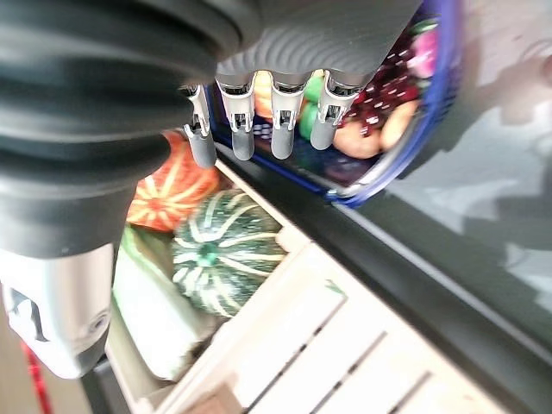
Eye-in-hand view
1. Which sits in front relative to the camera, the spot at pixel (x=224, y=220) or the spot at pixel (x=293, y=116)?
The spot at pixel (x=293, y=116)
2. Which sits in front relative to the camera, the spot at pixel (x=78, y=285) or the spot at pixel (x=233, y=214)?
The spot at pixel (x=78, y=285)
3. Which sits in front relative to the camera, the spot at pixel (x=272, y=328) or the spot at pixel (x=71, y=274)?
The spot at pixel (x=71, y=274)
